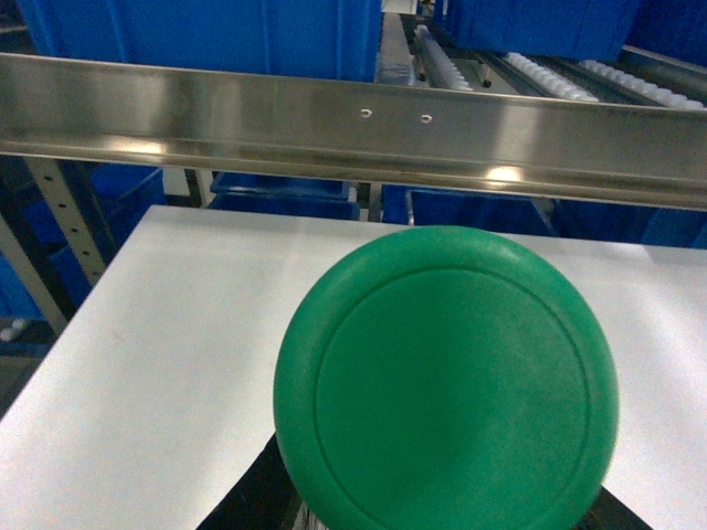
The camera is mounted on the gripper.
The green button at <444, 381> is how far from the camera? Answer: Approx. 2.5 inches
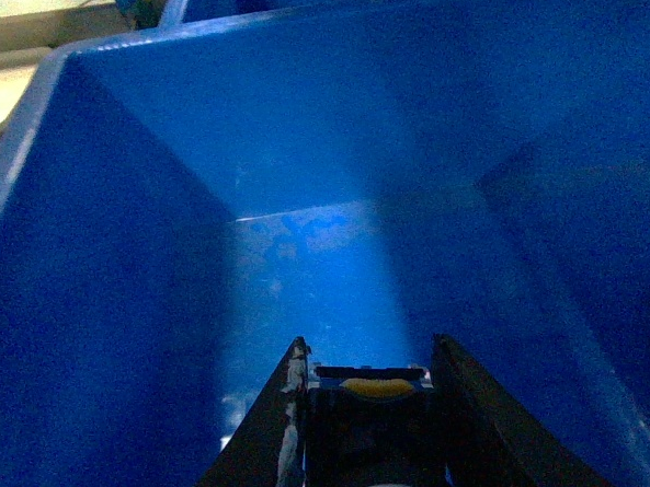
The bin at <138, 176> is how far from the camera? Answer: Approx. 12.6 inches
